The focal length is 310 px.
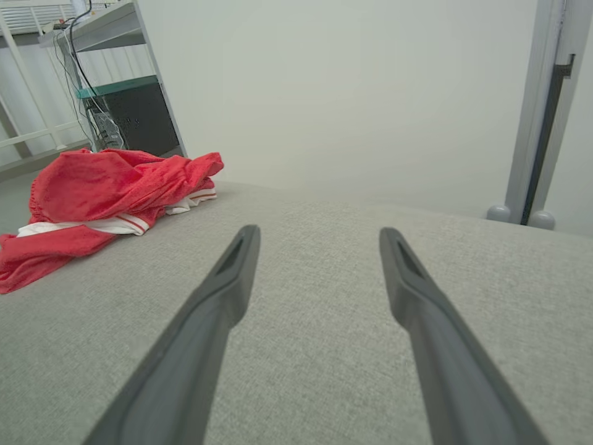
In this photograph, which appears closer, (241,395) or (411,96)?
(241,395)

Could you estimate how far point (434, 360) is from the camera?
0.063 m

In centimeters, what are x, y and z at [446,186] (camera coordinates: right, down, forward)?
(30.3, -7.4, 58.3)

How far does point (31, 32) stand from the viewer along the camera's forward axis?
2.191 meters

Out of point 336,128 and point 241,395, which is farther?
point 336,128

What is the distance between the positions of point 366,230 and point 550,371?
0.194 m

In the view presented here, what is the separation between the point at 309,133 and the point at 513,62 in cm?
43.0

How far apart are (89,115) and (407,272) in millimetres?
2322

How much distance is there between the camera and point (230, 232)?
0.357 metres

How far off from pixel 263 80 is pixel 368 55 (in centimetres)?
28.0

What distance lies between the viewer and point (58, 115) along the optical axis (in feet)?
8.215

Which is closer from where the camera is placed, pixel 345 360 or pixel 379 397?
pixel 379 397

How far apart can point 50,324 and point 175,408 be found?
296 mm

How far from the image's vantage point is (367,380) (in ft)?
0.565

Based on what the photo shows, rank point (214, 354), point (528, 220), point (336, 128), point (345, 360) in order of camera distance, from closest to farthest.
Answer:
point (214, 354), point (345, 360), point (528, 220), point (336, 128)

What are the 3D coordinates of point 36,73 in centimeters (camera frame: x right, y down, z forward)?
(-192.6, -110.8, 231.5)

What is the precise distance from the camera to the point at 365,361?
0.183m

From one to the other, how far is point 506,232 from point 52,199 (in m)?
0.489

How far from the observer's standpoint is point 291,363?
0.632ft

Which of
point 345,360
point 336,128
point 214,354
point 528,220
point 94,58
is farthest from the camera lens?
point 94,58

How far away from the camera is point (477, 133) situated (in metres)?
0.505

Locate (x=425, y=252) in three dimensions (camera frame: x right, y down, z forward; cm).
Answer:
(11.9, 2.7, 26.8)

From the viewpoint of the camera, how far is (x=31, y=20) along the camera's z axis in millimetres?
2120
